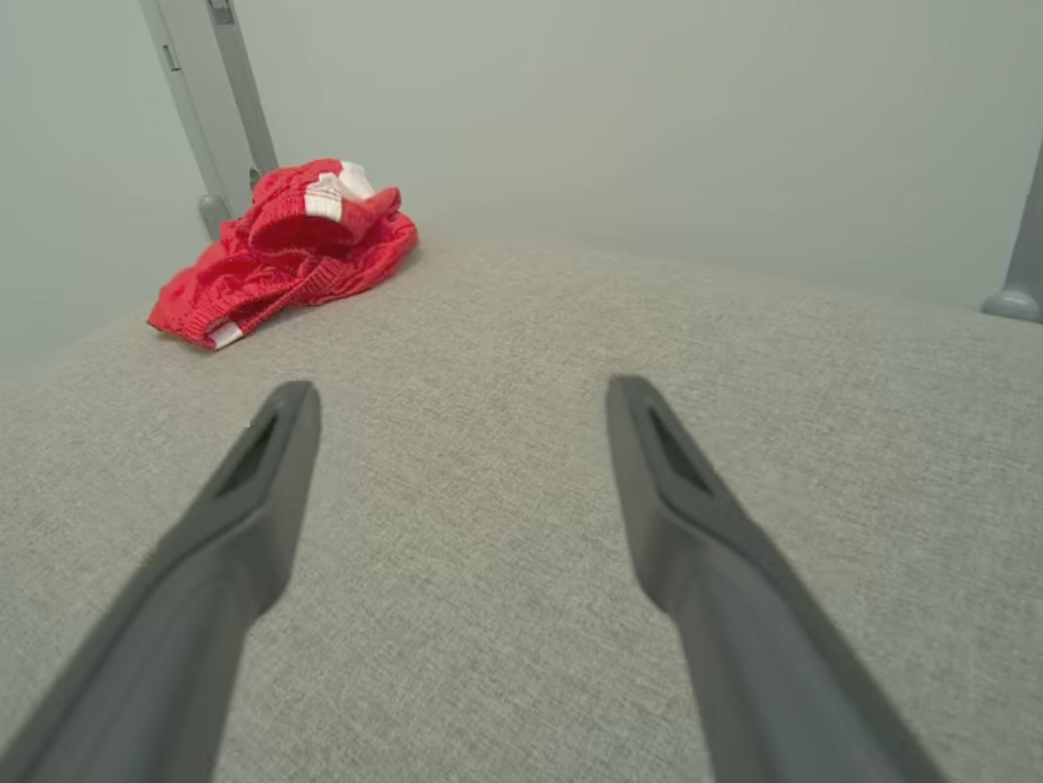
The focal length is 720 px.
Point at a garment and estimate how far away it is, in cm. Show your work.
Position in the image: (292, 250)
Edge pixels: (159, 295), (400, 197)
Span in the image = sqrt((400 - 159)**2 + (295 - 197)**2) = 260 px
Actual span ~ 17.3 cm
Depth = focal length * actual span / span in the image = 720 * 17.3 / 260 = 47.9 cm
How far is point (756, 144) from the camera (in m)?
0.652
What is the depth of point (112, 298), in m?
1.034
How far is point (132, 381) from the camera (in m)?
0.416
